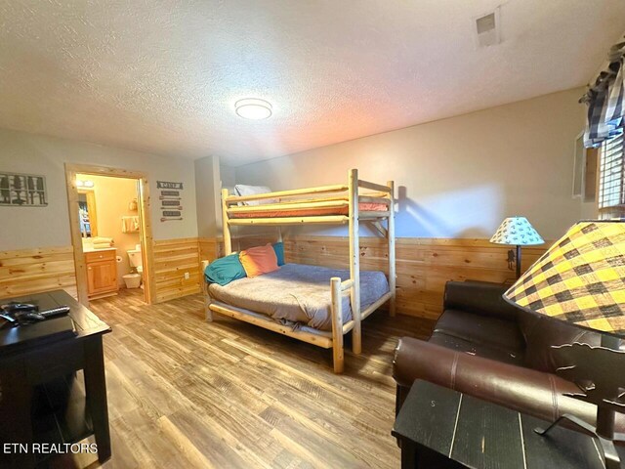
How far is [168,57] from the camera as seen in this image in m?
1.57

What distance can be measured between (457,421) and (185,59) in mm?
2298

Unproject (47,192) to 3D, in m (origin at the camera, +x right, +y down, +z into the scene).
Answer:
(-3.08, -0.48, 2.92)

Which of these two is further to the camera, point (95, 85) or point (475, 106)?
point (475, 106)

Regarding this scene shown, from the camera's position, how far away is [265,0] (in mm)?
1174

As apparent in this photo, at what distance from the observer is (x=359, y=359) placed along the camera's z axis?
2.20 meters

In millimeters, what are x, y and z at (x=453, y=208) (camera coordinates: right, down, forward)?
(1557, -285, 2768)

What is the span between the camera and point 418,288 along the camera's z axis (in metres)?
2.99

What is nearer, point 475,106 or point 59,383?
point 59,383

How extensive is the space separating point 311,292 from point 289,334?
423 millimetres

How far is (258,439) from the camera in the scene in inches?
56.4

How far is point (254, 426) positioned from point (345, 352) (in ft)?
3.41

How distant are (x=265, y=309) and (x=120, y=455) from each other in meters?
1.30

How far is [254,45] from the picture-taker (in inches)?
58.2

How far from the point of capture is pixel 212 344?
253 cm

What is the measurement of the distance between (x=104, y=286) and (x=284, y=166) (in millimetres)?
3582

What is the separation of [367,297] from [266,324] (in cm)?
104

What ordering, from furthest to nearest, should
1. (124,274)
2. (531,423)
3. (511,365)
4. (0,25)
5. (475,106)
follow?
(124,274), (475,106), (0,25), (511,365), (531,423)

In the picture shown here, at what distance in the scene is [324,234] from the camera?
3771 millimetres

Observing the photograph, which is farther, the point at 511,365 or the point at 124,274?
the point at 124,274

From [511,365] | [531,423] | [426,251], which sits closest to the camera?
[531,423]

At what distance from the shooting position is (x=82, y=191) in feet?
15.3

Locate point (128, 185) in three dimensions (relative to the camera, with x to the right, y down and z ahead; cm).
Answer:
(-359, -96, 490)
